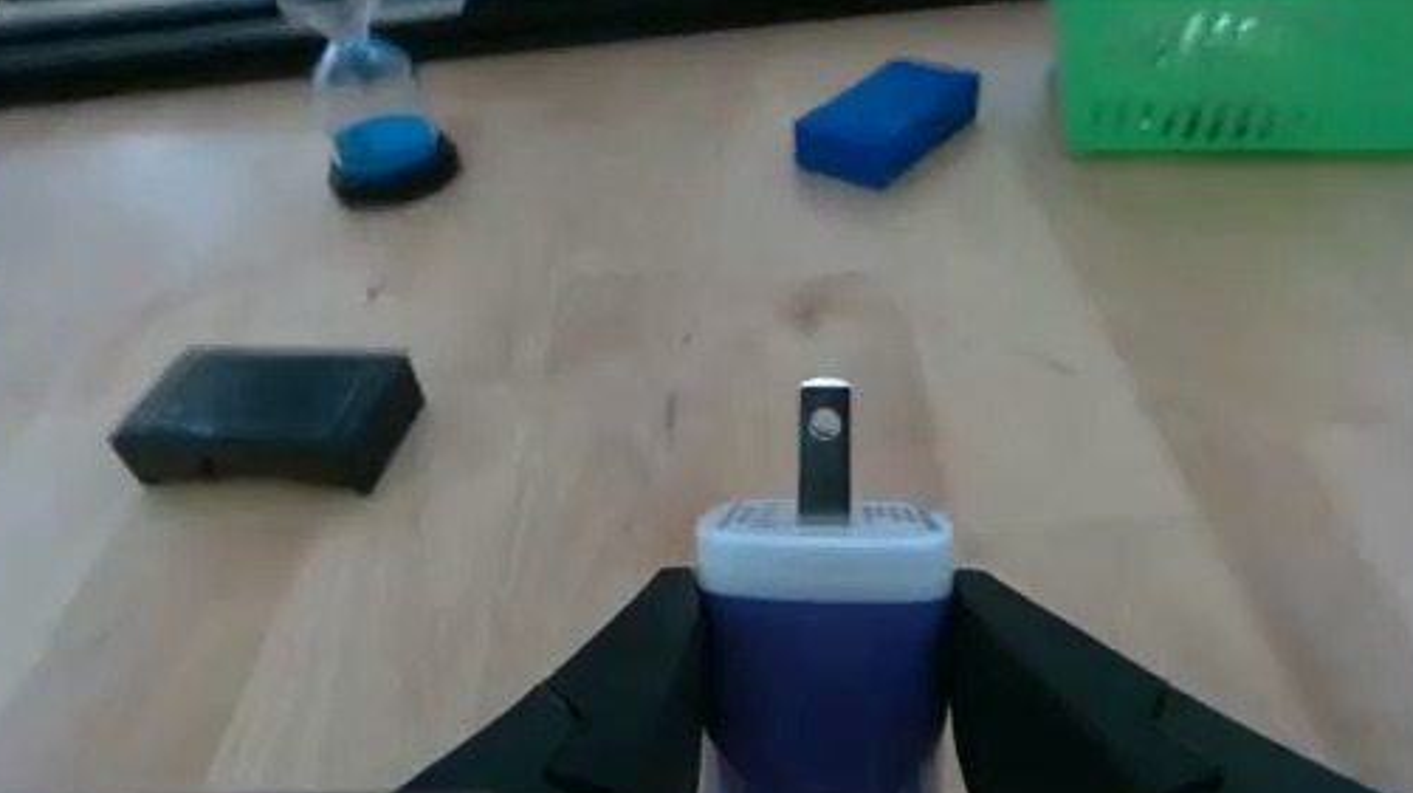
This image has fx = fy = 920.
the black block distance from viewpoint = 0.213 meters
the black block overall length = 0.067 meters
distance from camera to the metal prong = 0.104 meters
